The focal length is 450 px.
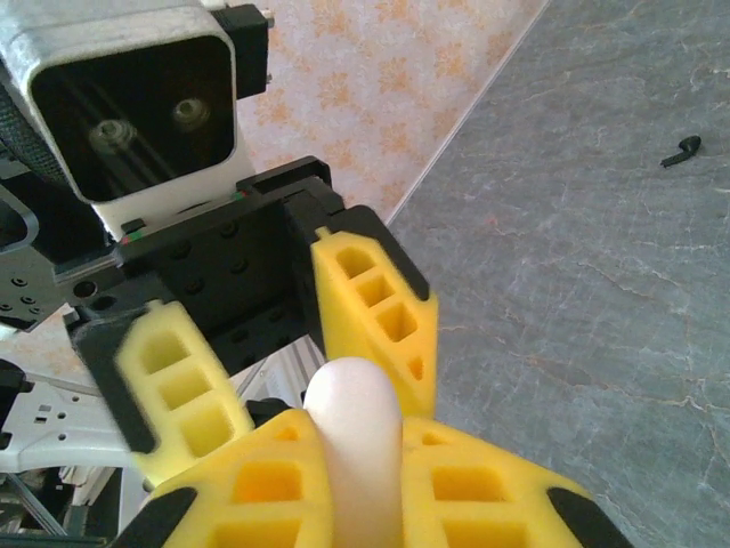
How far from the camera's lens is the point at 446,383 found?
0.473 m

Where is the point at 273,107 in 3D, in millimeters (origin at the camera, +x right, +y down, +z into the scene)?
(-136, -228, 626)

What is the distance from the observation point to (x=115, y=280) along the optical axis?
0.145 meters

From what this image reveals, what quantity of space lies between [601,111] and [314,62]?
0.376 m

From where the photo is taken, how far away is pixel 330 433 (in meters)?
0.083

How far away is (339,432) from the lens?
8.2 centimetres

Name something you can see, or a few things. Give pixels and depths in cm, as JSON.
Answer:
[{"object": "case", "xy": [356, 424], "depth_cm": 8.4}]

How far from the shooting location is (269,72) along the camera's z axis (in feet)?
1.977

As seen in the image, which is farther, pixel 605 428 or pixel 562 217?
pixel 562 217

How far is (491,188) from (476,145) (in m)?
0.088

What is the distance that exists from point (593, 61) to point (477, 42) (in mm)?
236

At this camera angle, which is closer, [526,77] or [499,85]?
[526,77]

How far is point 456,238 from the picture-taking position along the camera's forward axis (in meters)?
0.554

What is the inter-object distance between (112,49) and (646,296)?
1.270 feet

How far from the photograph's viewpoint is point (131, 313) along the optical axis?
130 mm

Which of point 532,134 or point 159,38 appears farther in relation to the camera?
point 532,134

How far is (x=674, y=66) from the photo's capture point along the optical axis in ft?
1.383

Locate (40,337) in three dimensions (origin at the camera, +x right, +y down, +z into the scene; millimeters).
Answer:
(-490, 100, 657)
